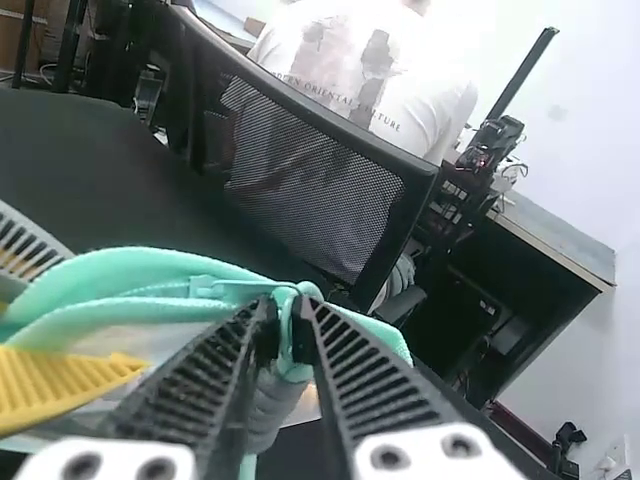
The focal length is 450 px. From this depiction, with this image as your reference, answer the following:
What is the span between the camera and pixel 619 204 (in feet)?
4.75

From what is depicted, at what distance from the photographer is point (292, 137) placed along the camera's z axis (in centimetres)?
66.1

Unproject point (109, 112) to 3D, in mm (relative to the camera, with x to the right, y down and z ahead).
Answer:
(-301, -179, 669)

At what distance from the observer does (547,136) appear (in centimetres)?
149.6

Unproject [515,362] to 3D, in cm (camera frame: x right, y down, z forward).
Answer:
(66.3, 42.3, 149.9)

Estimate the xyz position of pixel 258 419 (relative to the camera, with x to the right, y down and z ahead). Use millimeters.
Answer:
(-18, 60, 148)

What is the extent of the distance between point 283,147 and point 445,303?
1.04 m

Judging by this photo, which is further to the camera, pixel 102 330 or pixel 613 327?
pixel 613 327

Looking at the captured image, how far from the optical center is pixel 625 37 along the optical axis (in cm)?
133.4

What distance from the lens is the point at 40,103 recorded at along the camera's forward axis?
23.56 inches

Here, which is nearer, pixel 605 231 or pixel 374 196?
pixel 374 196

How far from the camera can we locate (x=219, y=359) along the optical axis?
97 millimetres

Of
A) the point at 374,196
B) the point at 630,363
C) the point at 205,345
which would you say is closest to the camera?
the point at 205,345

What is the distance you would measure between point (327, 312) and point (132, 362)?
0.198 ft

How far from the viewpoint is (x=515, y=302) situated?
144.7 cm

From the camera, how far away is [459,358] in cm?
155.5

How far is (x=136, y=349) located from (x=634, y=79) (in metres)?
1.66

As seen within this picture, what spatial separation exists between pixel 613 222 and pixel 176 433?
1707 millimetres

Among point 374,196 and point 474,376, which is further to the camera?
point 474,376

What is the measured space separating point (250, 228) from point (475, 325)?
1.15 metres

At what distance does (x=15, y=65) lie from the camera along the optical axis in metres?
2.01

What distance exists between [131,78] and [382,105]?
1669 mm

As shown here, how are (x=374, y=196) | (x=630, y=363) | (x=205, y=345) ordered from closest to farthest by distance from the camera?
(x=205, y=345)
(x=374, y=196)
(x=630, y=363)
